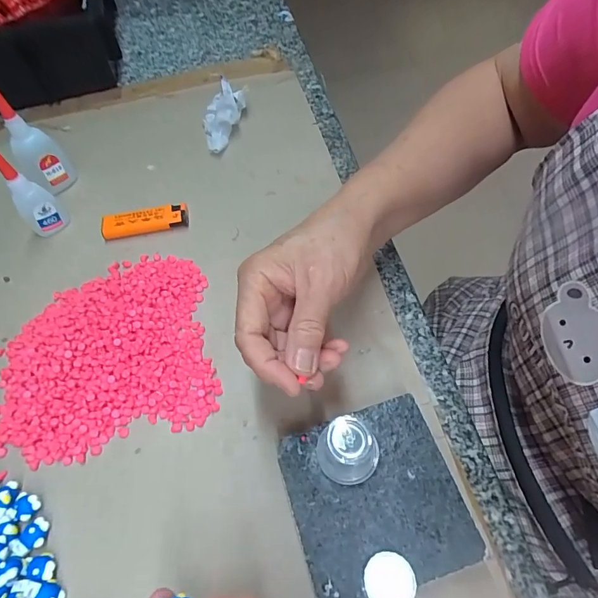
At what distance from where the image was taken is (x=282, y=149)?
44.5cm

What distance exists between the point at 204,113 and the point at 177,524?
0.410 metres

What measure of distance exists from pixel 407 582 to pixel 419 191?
24.7 centimetres

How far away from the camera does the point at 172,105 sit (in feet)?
1.618

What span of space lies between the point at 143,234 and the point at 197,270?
7.7 cm

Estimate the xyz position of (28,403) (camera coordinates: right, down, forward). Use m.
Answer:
(-0.195, 0.075, 0.287)

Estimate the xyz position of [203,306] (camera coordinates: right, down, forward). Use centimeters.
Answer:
(-8.1, 0.6, 33.9)

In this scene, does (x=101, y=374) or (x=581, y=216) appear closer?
(x=581, y=216)

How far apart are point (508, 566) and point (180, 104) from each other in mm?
544

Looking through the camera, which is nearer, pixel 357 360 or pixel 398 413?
pixel 398 413

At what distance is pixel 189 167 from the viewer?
430 mm

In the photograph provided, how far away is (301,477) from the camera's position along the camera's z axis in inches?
9.76

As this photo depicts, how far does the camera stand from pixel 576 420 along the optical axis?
20.4 centimetres

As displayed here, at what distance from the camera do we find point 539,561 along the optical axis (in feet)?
0.894

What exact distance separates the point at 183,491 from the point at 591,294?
0.266 m

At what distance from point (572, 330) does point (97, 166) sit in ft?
1.576

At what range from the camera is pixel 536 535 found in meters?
0.274

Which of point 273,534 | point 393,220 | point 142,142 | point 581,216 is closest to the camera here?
point 581,216

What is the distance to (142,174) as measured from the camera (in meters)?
0.439

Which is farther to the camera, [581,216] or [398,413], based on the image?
[398,413]

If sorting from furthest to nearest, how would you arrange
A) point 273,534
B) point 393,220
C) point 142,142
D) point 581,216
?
point 142,142, point 393,220, point 273,534, point 581,216

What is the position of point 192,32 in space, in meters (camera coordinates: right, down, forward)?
(-0.162, -0.404, 0.611)

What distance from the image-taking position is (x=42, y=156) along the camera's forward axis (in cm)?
40.2
